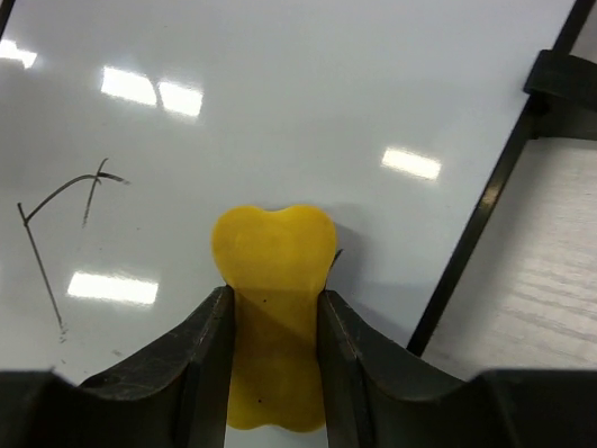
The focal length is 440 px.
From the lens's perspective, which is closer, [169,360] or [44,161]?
[169,360]

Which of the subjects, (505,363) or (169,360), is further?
(505,363)

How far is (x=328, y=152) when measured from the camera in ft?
0.513

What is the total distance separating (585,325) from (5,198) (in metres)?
0.225

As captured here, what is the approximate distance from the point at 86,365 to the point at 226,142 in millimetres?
111

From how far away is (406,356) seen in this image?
0.286ft

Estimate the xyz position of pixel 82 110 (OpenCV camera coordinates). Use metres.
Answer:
(-0.088, -0.046, 0.177)

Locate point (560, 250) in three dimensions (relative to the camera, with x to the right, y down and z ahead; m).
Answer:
(0.085, 0.009, 0.147)

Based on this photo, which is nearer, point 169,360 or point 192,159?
point 169,360

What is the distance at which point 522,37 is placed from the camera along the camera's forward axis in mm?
144

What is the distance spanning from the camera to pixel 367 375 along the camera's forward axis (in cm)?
7.4

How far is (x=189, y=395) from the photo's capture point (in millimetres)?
76

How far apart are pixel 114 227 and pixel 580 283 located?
0.167 metres

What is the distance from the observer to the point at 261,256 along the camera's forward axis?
138mm

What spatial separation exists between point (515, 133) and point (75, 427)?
0.479 feet

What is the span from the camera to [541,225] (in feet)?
0.500

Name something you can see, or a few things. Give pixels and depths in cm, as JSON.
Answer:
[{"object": "line drawing", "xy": [56, 190], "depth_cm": 18.0}, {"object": "yellow eraser", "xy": [270, 251], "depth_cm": 13.8}]

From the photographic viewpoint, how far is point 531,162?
0.161 m
